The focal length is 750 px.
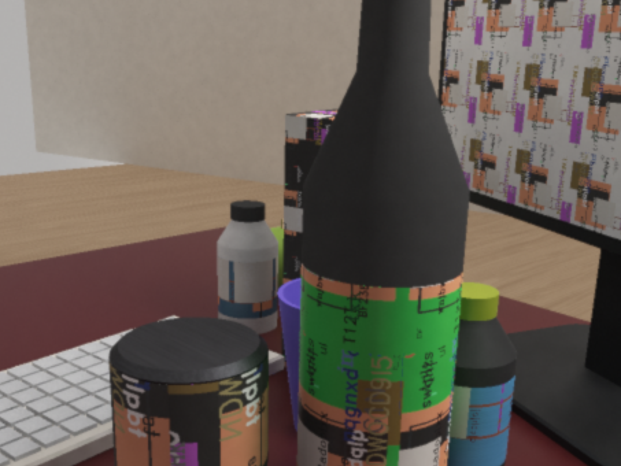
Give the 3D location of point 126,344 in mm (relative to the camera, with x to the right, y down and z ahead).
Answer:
(-85, 52, 353)

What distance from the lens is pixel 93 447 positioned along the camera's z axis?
18.05 inches

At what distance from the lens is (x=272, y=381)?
1.866ft

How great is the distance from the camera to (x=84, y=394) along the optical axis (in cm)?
50.7

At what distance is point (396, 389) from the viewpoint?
1.076 feet

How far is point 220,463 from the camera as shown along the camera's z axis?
33.8cm

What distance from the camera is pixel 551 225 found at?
59.3 centimetres

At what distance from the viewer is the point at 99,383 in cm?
52.3

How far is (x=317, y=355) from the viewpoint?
33.9 centimetres

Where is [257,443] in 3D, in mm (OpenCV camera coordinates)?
(-25, 99, 353)

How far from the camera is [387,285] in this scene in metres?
0.32

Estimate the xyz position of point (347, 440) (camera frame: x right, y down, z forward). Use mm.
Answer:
(17, 94, 337)
